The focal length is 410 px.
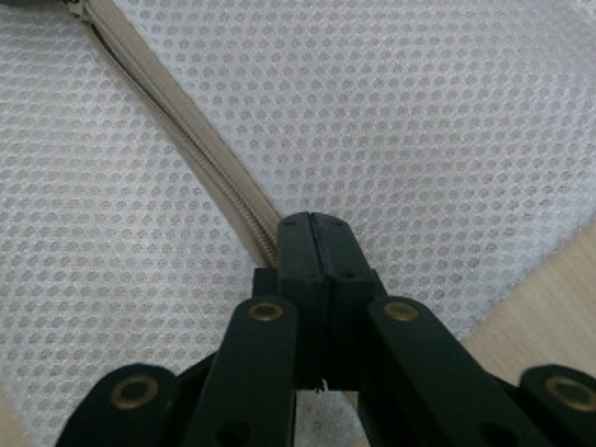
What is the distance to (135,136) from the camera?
4.53 inches

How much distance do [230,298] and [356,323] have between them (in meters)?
0.033

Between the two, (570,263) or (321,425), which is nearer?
(321,425)

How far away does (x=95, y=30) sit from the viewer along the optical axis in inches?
4.70

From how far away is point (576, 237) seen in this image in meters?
0.124

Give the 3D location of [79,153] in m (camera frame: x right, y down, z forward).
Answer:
(-0.064, -0.020, 0.114)

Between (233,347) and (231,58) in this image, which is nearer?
(233,347)

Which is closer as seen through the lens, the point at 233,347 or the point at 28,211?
the point at 233,347

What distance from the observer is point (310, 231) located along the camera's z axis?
89mm

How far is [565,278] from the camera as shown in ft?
0.400

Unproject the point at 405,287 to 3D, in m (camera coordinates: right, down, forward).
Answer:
(0.026, 0.016, 0.100)

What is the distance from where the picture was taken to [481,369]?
0.057 meters

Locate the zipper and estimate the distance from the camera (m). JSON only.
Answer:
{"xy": [179, 120], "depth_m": 0.117}

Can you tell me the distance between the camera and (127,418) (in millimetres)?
49

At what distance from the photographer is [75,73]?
0.118 meters

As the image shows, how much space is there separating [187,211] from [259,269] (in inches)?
1.41

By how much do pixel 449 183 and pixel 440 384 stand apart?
0.079m

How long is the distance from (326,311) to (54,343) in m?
0.078
